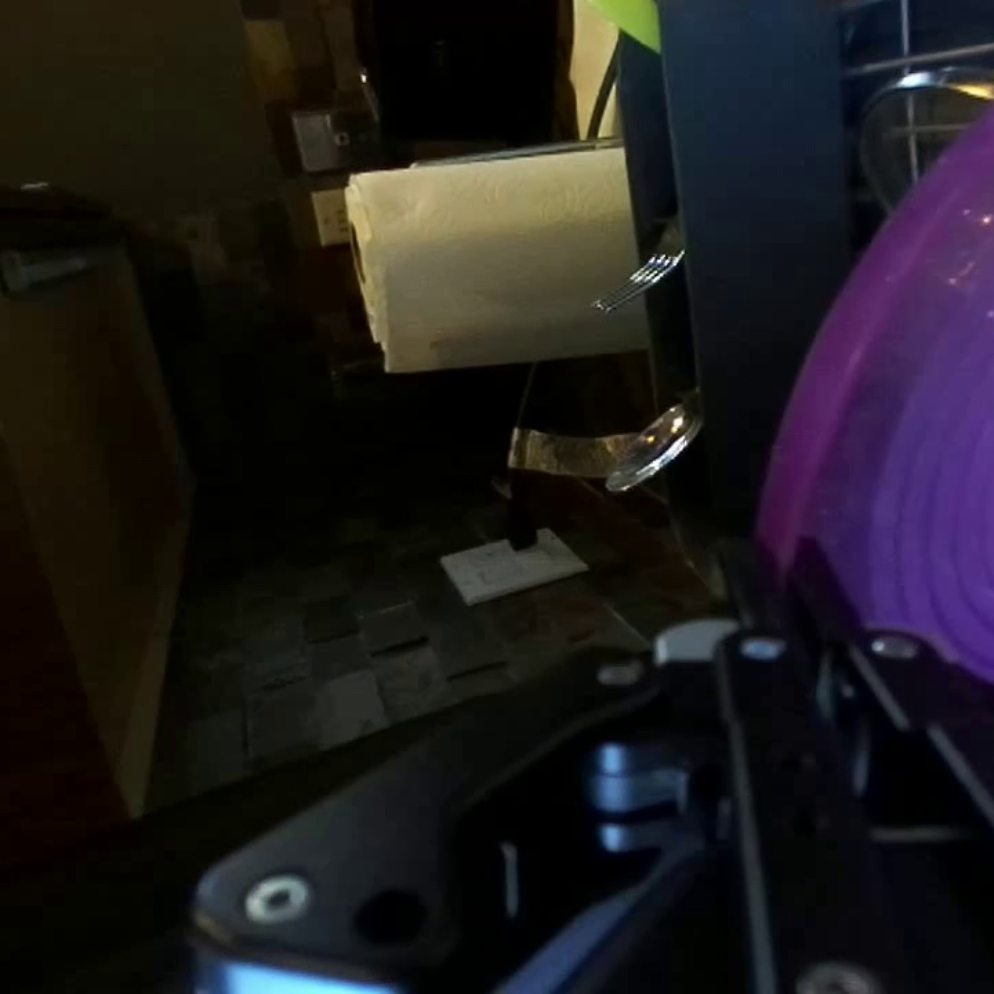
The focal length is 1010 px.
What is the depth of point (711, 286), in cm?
51.0
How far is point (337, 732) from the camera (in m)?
0.722
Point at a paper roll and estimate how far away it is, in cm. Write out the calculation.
Pixel: (490, 239)
Endpoints: (485, 160), (507, 361)
Size in pixels = sqrt((507 - 485)**2 + (361 - 160)**2) = 202 px
Physical size ~ 13.4 cm
Depth = focal length * physical size / size in pixels = 1010 * 13.4 / 202 = 67.0 cm
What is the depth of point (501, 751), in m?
0.104
